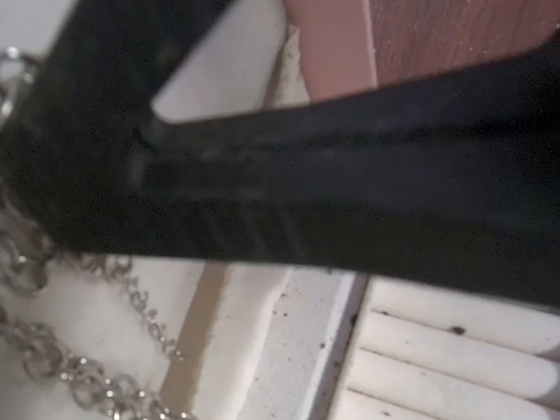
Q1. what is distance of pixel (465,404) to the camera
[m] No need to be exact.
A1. about 0.15 m

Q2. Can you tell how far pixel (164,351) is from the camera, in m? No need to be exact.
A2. about 0.10 m

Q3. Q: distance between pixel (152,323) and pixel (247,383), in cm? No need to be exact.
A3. about 4 cm

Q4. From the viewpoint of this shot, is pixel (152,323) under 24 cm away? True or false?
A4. true

